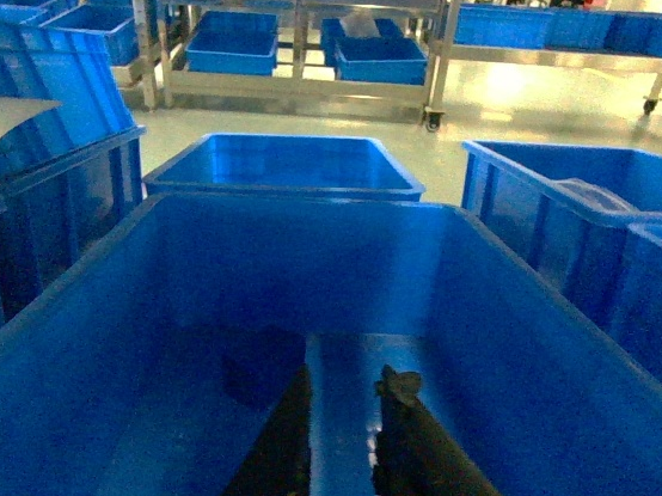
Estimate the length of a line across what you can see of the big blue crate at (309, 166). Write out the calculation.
Actual span ≈ 32.1 cm
Edge pixels: (165, 163), (404, 169)
Span in the image = sqrt((404 - 165)^2 + (169 - 163)^2) = 239 px
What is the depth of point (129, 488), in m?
0.351
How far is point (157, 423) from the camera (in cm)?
41.1
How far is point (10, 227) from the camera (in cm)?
49.6
